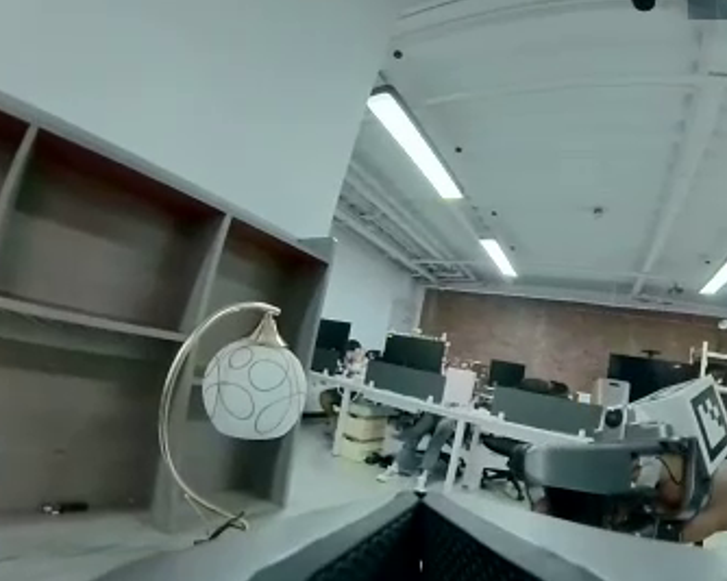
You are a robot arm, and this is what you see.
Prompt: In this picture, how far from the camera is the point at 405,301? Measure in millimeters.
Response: Close to 5434 millimeters.

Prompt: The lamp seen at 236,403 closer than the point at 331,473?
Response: Yes.

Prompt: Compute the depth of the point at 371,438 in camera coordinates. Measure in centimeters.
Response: 305.8 centimeters from the camera.

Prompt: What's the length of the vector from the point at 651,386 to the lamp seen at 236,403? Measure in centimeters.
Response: About 502.7 centimeters apart.

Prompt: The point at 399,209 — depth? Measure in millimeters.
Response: Estimated at 3837 millimeters.

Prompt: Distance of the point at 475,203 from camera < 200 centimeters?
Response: No.

